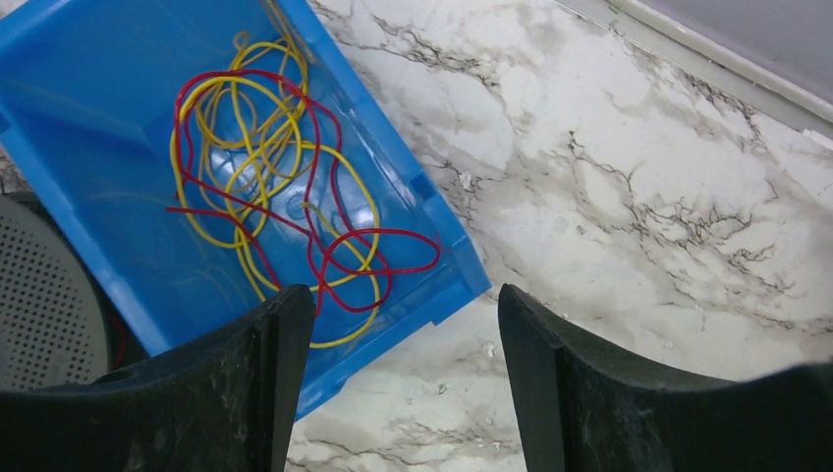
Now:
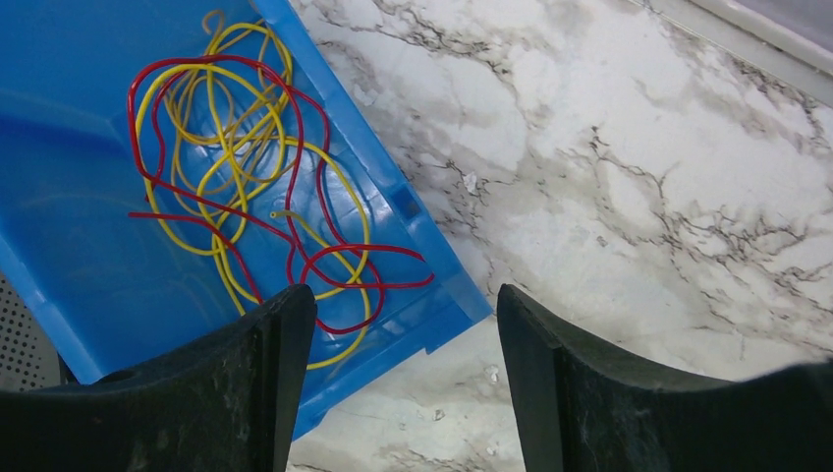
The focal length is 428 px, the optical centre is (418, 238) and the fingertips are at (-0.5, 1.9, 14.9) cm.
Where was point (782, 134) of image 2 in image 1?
[727, 136]
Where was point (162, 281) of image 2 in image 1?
[188, 271]
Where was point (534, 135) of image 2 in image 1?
[520, 138]
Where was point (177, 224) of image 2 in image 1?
[203, 219]
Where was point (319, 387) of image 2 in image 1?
[331, 364]
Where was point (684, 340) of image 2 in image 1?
[653, 315]
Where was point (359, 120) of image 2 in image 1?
[383, 120]
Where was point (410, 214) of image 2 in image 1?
[427, 196]
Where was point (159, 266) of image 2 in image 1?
[186, 258]
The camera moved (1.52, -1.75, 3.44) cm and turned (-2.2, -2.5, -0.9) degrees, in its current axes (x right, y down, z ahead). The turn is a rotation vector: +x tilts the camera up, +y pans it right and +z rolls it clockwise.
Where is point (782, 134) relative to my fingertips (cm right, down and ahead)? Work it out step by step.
In image 1: (727, 136)
Lens distortion: small
Corrected for the turn = (727, 136) rotated by (2.2, 2.5, 0.9) degrees = (761, 120)
Shift in x = 761 - 782 = -21 px
Pixels from centre = 761 - 418 = 343 px
Depth = (focal length · move right - pixels from centre · move ahead) / shift = (428 · 1.52 - 343 · 3.44) / (-21) = (650.56 - 1179.92) / (-21) = -529.36 / (-21) = 25.2 cm
Right of the camera ≈ 21.8 cm
Down from the camera ≈ -6.2 cm
From the fingertips = (right, down, depth) - fingertips = (21.8, -6.2, 25.2) - (-0.5, 1.9, 14.9) = (22.3, -8.1, 10.3) cm
Between the fingers? no
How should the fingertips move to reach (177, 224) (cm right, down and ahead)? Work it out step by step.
In image 1: (203, 219)
Lens distortion: small
Corrected for the turn = (203, 219) rotated by (2.2, 2.5, 0.9) degrees = (226, 200)
Shift in x = 226 - 177 = 49 px
Pixels from centre = 226 - 418 = -192 px
Depth = (focal length · move right - pixels from centre · move ahead) / shift = (428 · 1.52 - (-192) · 3.44) / 49 = (650.56 - (-660.48)) / 49 = 1311.04 / 49 = 26.8 cm
Right of the camera ≈ -15.3 cm
Down from the camera ≈ -0.9 cm
From the fingertips = (right, down, depth) - fingertips = (-15.3, -0.9, 26.8) - (-0.5, 1.9, 14.9) = (-14.8, -2.8, 11.9) cm
Between the fingers? no
